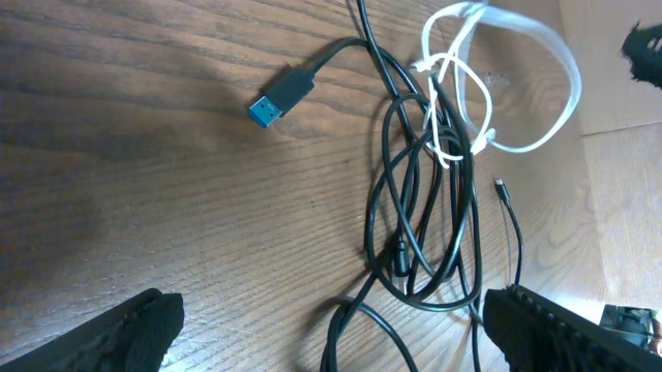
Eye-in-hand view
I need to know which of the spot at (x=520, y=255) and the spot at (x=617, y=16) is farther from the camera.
the spot at (x=617, y=16)
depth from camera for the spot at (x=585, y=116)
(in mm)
765 millimeters
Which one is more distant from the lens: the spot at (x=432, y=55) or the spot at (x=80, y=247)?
the spot at (x=432, y=55)
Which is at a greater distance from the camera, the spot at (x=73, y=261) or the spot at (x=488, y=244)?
the spot at (x=488, y=244)
